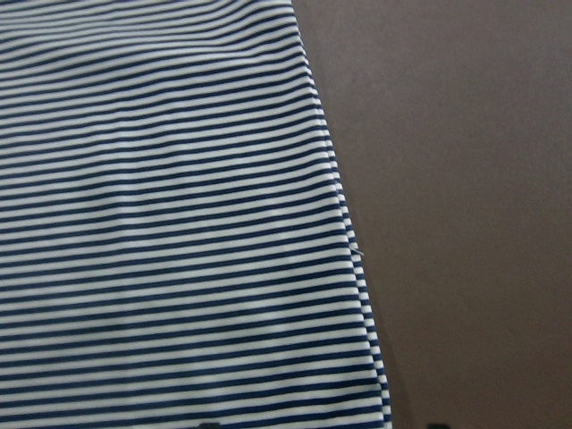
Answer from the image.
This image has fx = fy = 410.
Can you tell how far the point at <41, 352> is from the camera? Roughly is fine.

20 cm

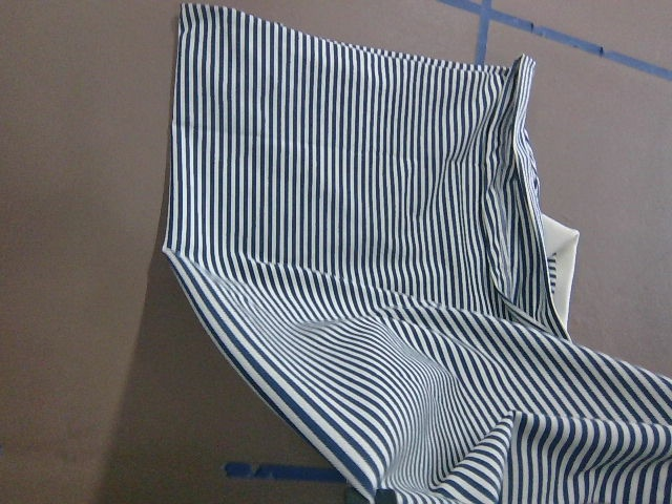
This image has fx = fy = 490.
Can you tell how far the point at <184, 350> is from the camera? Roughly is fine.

35 cm

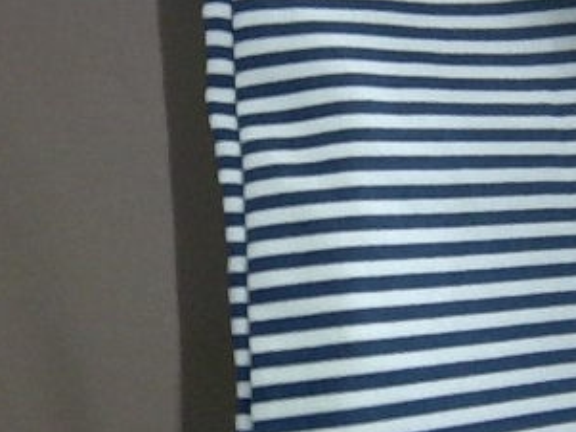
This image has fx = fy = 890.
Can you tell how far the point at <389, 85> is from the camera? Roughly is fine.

21 cm

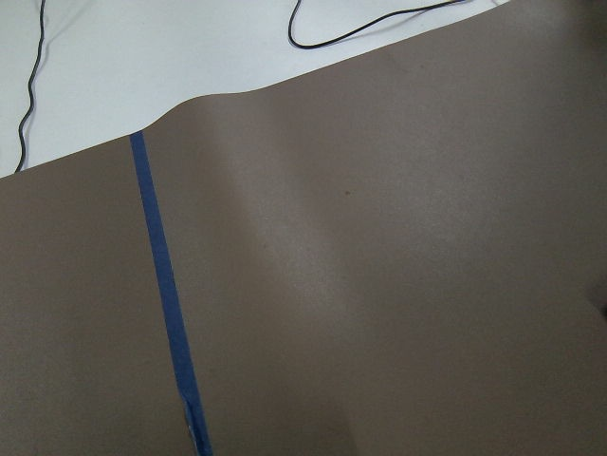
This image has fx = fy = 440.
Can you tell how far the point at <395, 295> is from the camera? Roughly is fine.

24 cm

